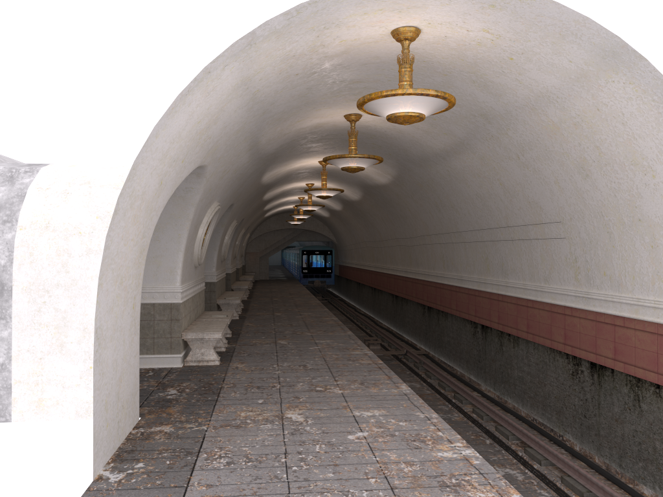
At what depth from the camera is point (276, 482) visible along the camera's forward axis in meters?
4.36

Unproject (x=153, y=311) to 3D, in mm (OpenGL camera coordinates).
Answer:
(-2692, -953, -8667)

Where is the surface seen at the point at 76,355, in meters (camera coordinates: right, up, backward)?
(-2.65, -1.11, -5.96)

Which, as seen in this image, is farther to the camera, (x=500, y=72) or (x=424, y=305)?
(x=424, y=305)

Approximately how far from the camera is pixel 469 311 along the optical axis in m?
12.3

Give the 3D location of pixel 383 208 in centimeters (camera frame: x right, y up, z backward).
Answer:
(160, 124, -1765)

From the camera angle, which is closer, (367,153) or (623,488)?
(623,488)

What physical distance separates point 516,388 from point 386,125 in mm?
5167

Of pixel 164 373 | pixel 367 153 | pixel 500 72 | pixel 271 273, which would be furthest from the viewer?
pixel 271 273

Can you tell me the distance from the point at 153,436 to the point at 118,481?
42.2 inches

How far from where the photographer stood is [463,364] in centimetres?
1286

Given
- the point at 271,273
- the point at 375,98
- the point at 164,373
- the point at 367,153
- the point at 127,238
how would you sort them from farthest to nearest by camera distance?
the point at 271,273 > the point at 367,153 > the point at 164,373 > the point at 375,98 > the point at 127,238

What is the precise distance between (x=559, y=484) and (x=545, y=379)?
7.97 ft

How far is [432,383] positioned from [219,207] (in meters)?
5.80

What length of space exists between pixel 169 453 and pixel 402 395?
3042 millimetres

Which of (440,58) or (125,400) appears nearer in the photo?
(125,400)

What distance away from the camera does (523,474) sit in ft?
24.5

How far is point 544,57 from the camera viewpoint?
18.9 feet

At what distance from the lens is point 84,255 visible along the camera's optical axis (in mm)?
6006

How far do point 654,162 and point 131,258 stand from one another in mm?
5221

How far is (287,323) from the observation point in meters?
14.0

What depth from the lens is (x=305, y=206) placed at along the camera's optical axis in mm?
18791

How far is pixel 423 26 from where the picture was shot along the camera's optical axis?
18.8ft
